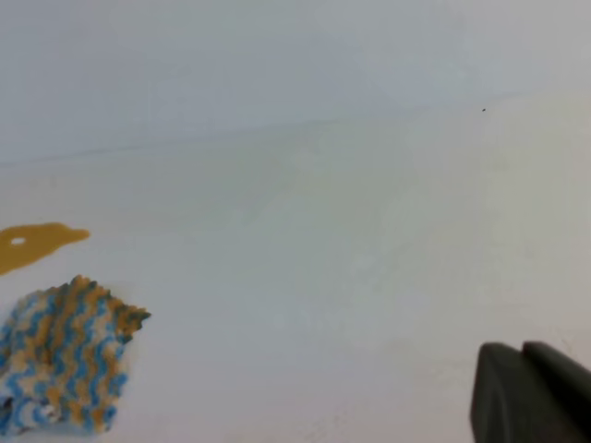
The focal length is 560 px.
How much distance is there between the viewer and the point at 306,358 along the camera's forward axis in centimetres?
30.5

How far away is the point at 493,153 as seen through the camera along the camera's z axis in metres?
0.443

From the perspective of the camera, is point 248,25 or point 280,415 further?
point 248,25

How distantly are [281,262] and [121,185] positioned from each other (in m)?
0.187

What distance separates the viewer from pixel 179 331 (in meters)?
0.334

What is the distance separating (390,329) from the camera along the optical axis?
313 mm

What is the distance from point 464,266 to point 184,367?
0.178 m

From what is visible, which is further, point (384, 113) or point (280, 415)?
point (384, 113)

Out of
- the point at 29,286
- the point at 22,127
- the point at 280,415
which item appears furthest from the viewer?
the point at 22,127

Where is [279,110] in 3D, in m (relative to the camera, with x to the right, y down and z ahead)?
(-0.006, -0.124, 0.547)

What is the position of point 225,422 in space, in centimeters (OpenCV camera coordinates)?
(-3.0, 9.1, 27.9)

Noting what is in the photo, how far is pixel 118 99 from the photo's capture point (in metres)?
0.540

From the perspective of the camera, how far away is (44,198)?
0.483 meters

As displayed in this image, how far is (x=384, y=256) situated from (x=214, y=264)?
0.373ft

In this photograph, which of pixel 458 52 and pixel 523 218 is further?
pixel 458 52

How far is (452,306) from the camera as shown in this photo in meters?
0.322

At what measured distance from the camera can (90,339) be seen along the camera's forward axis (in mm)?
331

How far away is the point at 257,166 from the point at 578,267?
0.256m

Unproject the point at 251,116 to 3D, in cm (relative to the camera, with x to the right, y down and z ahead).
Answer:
(-3.3, -11.9, 55.2)

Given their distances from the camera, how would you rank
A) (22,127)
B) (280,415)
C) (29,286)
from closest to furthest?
(280,415), (29,286), (22,127)

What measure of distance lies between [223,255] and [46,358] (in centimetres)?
12.7

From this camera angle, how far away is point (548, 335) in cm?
30.0

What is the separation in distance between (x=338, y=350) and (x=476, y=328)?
76 millimetres
